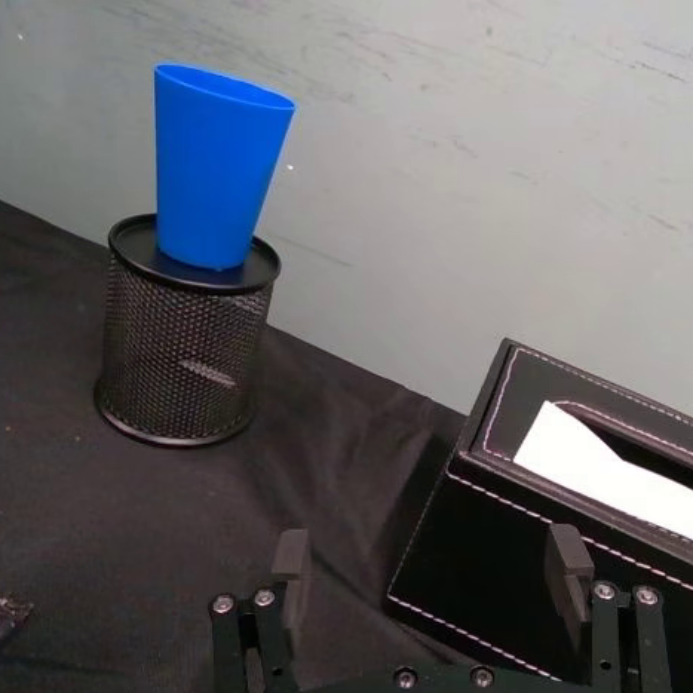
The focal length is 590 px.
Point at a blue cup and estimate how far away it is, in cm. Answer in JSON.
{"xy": [223, 125], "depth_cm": 24.3}
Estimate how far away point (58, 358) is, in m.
0.341
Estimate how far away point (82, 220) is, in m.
0.836
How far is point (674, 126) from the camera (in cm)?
57.1
